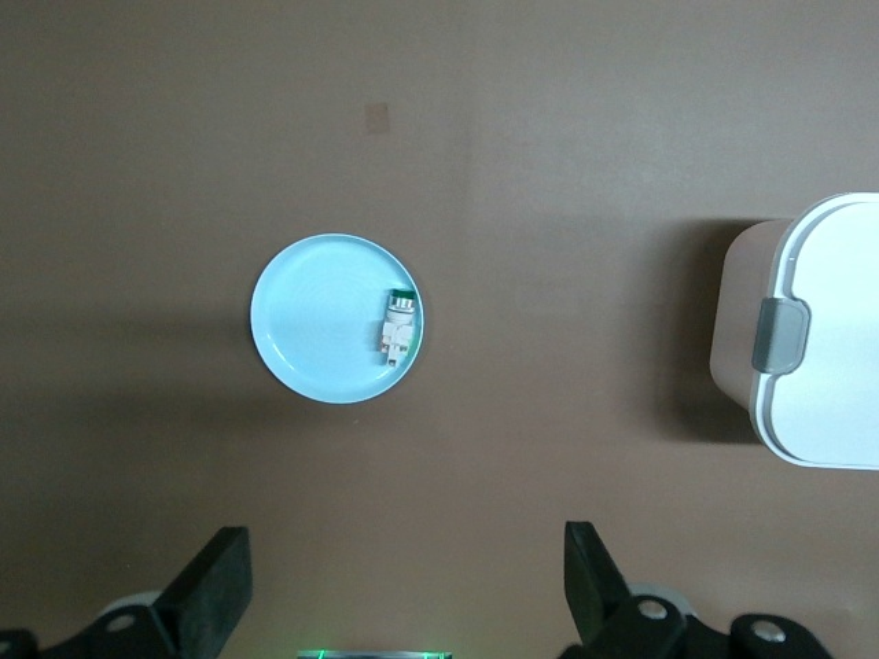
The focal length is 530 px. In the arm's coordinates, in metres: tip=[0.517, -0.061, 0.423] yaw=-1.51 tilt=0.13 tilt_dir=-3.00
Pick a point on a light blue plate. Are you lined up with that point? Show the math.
Light blue plate: pixel (319, 302)
Spot straight below the gripper: (430, 308)
Gap right in the image ≈ -0.121 m
Gap up in the image ≈ 0.009 m
Image right, in the arm's axes = (cos(yaw), sin(yaw)) = (cos(-1.51), sin(-1.51)) = (0.061, -0.998)
Image up, in the arm's axes = (-sin(yaw), cos(yaw)) = (0.998, 0.061)
Move = gap right * image right + gap up * image up = -0.121 * (0.061, -0.998) + 0.009 * (0.998, 0.061) = (0.002, 0.121) m
New position = tip + move = (0.517, -0.061) + (0.002, 0.121) = (0.519, 0.060) m
Length of the move = sqrt(0.002^2 + 0.121^2) = 0.121 m
Lined up (within 0.02 m)? 0.121 >= 0.02, so no
